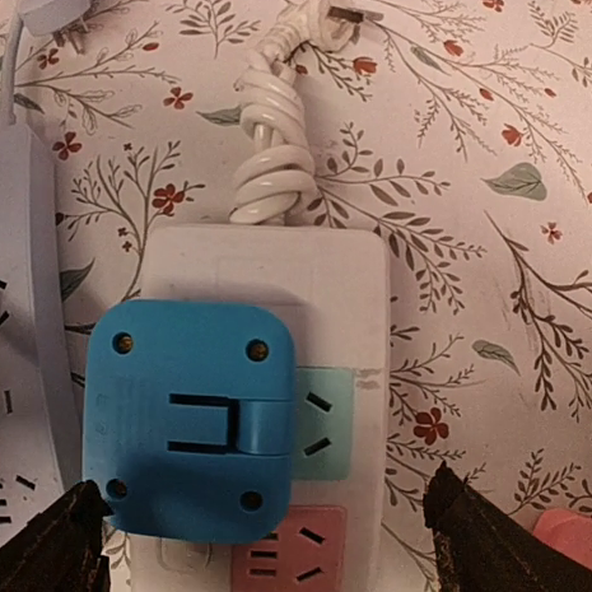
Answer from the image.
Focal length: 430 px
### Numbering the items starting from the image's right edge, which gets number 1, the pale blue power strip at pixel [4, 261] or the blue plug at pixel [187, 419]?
the blue plug

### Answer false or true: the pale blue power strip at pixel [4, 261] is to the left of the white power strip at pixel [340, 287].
true

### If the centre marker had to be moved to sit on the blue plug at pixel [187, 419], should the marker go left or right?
left

